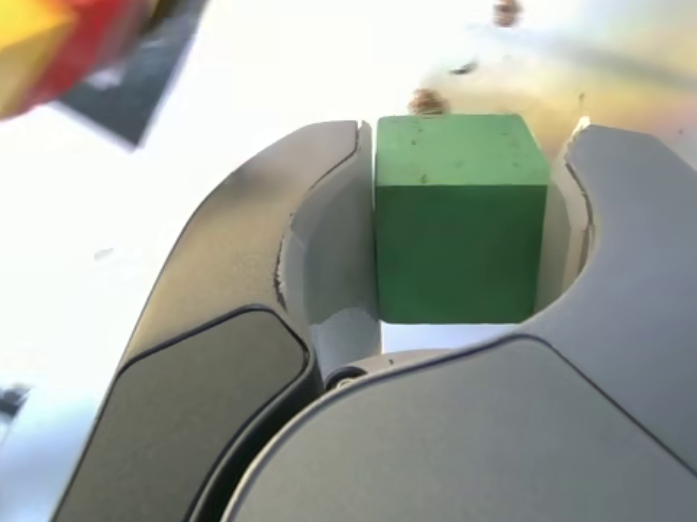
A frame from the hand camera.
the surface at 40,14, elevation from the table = 4.6 cm.
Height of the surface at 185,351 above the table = 13.2 cm.
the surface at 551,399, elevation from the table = 14.1 cm.
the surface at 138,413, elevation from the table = 14.0 cm.
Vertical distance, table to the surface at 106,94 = 0.0 cm.
